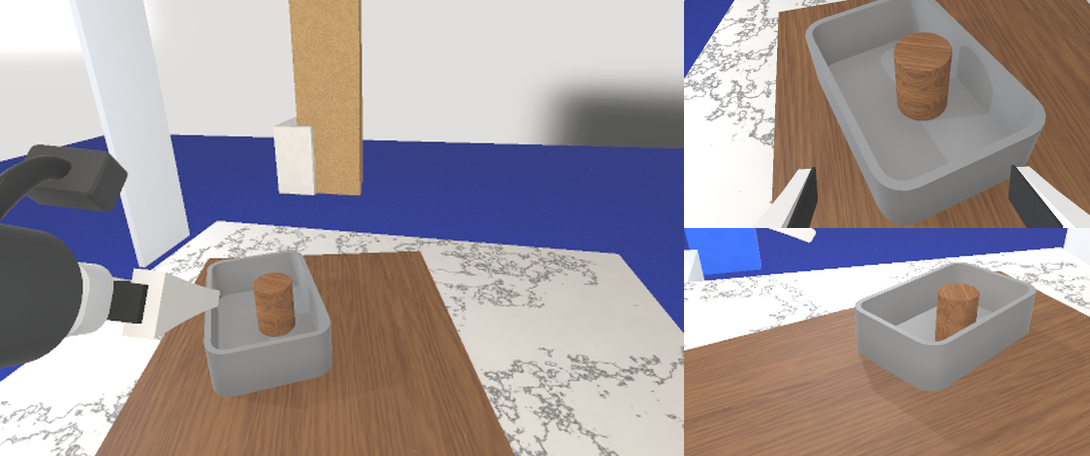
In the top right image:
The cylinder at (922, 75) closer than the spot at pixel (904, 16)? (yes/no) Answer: yes
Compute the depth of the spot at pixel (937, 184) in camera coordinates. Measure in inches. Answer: 10.6 in.
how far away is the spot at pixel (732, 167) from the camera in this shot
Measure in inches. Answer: The spot at pixel (732, 167) sits about 14.2 in away.
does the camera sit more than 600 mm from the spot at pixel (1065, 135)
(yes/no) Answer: no
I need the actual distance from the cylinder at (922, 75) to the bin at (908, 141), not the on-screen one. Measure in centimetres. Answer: Close to 7.6 cm.
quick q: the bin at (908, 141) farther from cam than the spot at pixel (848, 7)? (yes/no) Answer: no
